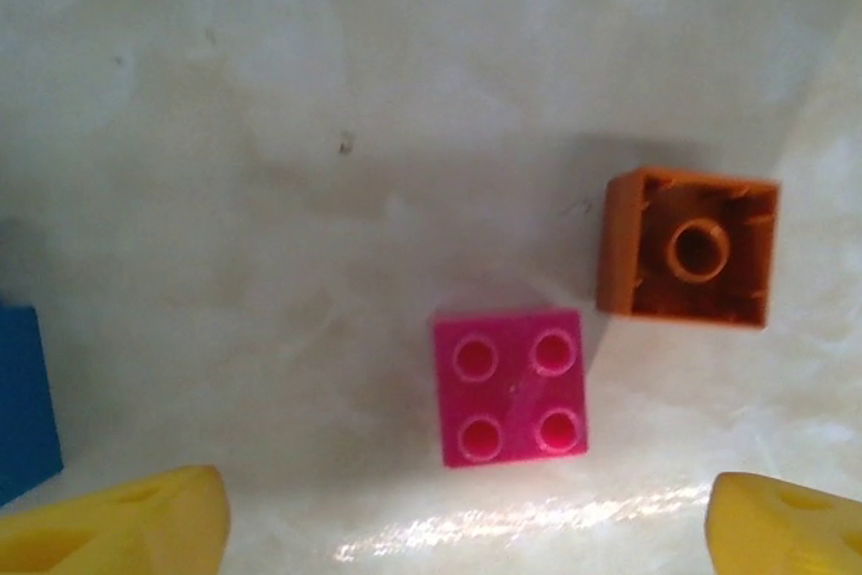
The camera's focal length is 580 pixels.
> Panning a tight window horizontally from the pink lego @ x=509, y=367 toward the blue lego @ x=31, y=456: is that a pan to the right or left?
left
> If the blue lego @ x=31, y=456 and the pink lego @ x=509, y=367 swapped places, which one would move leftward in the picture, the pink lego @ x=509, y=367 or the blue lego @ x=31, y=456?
the pink lego
